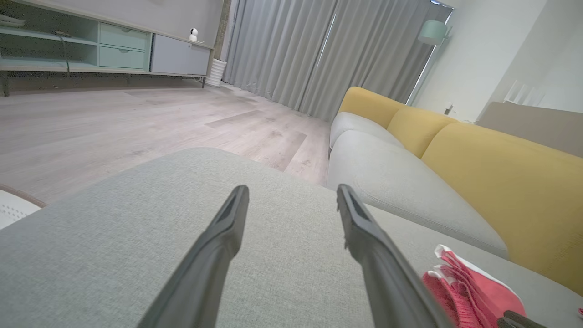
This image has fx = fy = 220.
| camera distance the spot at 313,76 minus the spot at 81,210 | 332 centimeters |
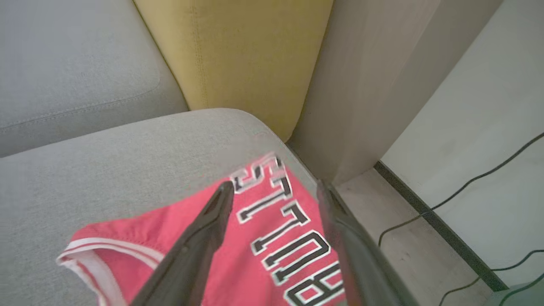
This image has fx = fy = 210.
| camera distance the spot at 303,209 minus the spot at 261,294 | 6 centimeters |
